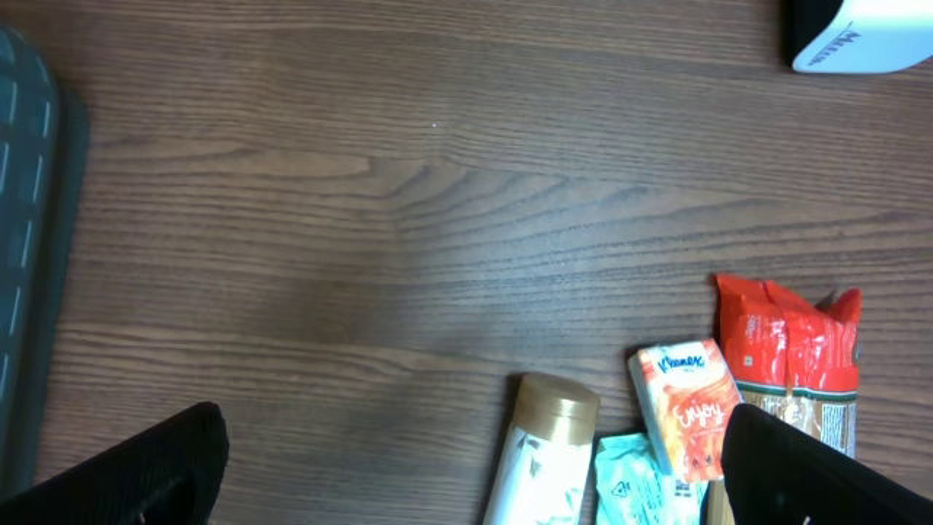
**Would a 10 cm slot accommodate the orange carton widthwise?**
yes

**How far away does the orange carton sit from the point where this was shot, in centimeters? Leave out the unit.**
27.9

